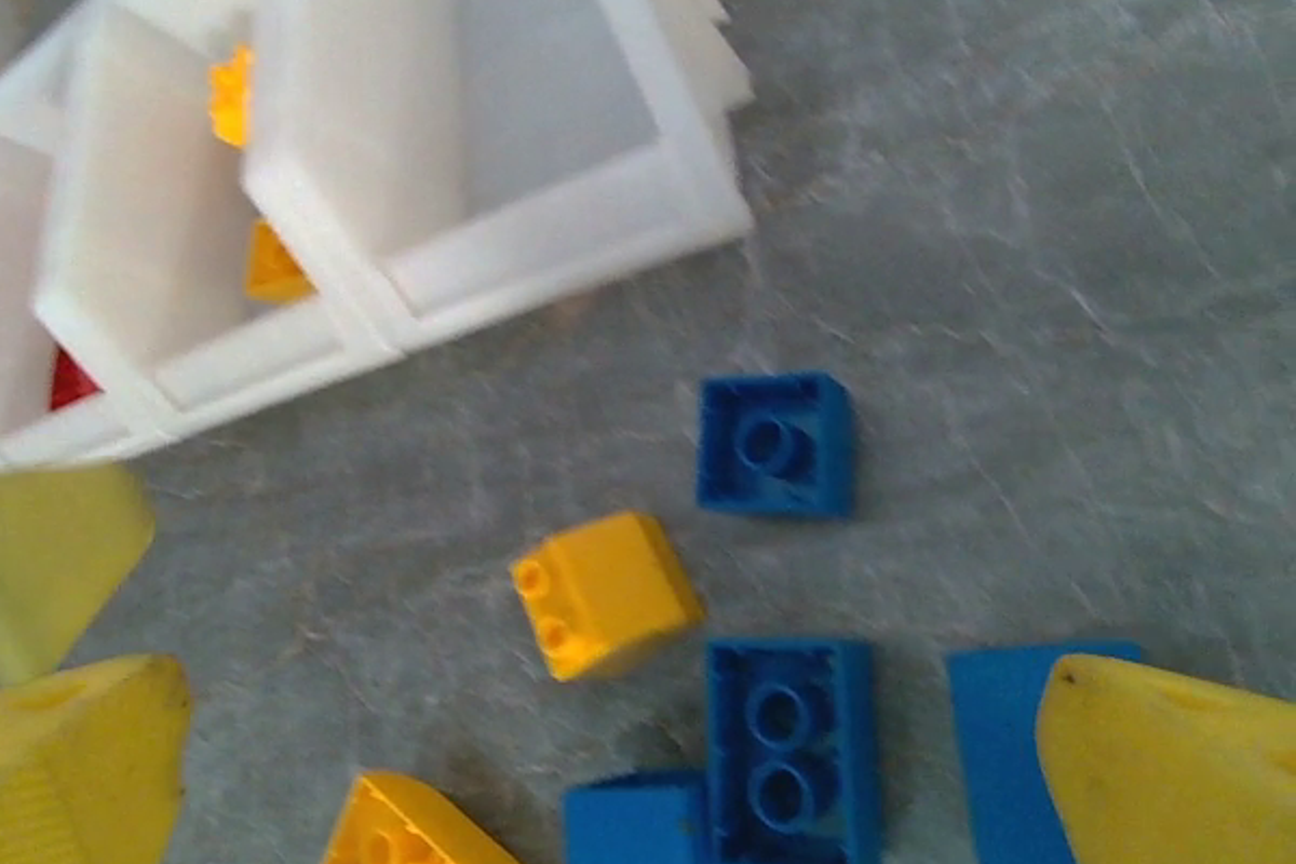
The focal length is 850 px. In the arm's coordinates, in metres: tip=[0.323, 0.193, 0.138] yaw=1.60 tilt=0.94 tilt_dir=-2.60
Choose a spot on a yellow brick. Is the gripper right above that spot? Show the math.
Yellow brick: at (605, 592)
Going straight down, the gripper lands at: (914, 679)
Error right in the picture ≈ -0.065 m
Error up in the picture ≈ 0.020 m
Picture right, in the arm's axes = (cos(yaw), sin(yaw)) = (cos(1.60), sin(1.60)) = (-0.029, 1.000)
Picture up, in the arm's axes = (-sin(yaw), cos(yaw)) = (-1.000, -0.029)
Move = error right * picture right + error up * picture up = -0.065 * (-0.029, 1.000) + 0.020 * (-1.000, -0.029) = (-0.018, -0.066) m
Target = tip + move = (0.323, 0.193) + (-0.018, -0.066) = (0.305, 0.127) m
Length of the move = sqrt((-0.018)^2 + (-0.066)^2) = 0.068 m
Lined up (within 0.02 m)? 0.068 >= 0.02, so no
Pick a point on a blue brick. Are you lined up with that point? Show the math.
Blue brick: at (789, 759)
Going straight down, the gripper lands at: (914, 679)
Error right in the picture ≈ -0.022 m
Error up in the picture ≈ -0.016 m
Picture right, in the arm's axes = (cos(yaw), sin(yaw)) = (cos(1.60), sin(1.60)) = (-0.029, 1.000)
Picture up, in the arm's axes = (-sin(yaw), cos(yaw)) = (-1.000, -0.029)
Move = error right * picture right + error up * picture up = -0.022 * (-0.029, 1.000) + (-0.016) * (-1.000, -0.029) = (0.017, -0.022) m
Target = tip + move = (0.323, 0.193) + (0.017, -0.022) = (0.340, 0.171) m
Length of the move = sqrt(0.017^2 + (-0.022)^2) = 0.028 m
Lined up (within 0.02 m)? 0.028 >= 0.02, so no
